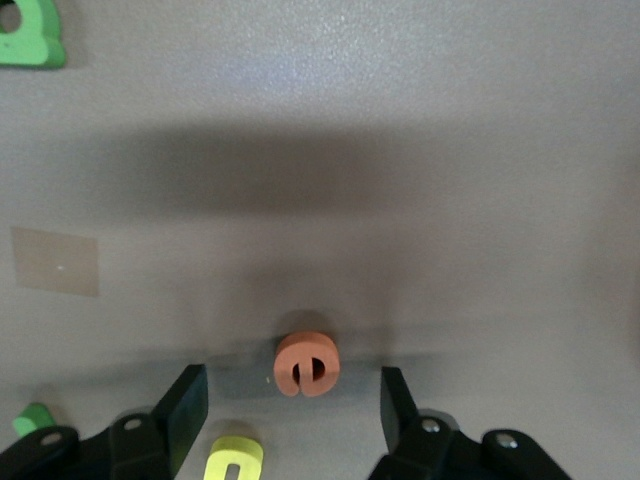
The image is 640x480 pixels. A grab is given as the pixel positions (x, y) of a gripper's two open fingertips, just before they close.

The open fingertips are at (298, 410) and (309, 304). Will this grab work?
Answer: Yes

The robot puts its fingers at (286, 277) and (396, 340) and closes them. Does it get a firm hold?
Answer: No

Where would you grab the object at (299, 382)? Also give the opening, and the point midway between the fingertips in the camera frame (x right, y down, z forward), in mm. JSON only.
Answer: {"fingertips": [[247, 360], [366, 358]], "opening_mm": 47, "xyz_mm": [-6, 47, 153]}

